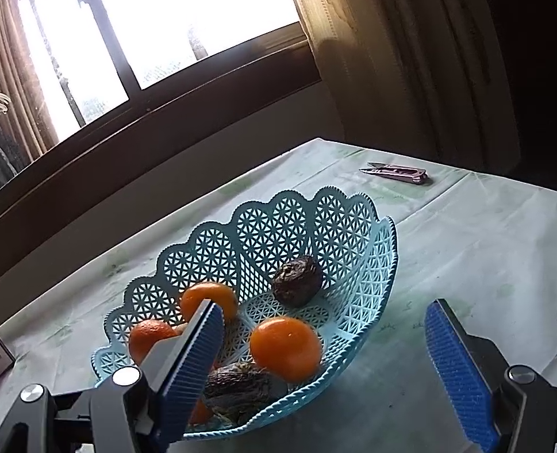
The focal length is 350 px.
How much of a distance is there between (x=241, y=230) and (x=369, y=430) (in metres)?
0.201

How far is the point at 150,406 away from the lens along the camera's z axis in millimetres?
72

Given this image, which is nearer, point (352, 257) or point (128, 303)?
point (352, 257)

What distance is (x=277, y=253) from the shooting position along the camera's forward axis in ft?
0.968

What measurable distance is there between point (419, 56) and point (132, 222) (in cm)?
77.5

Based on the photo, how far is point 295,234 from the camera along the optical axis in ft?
0.949

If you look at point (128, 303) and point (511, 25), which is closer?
point (128, 303)

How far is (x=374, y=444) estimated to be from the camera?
0.141 m

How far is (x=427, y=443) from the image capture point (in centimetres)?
12.8

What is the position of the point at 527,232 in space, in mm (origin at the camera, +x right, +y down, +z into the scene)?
(173, 5, 202)

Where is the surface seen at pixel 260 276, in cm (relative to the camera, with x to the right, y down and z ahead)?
(-1.5, 4.2, 29.5)

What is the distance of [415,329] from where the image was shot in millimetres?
188

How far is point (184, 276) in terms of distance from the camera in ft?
0.976

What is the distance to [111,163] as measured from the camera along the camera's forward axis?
73.5cm

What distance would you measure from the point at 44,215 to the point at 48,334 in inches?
16.57

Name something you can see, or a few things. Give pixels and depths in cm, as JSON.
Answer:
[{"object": "basket", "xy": [302, 218], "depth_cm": 28.5}, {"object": "small clipper", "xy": [397, 172], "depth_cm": 35.7}]

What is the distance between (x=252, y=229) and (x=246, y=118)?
0.567 meters

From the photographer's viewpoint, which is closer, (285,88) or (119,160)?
(119,160)
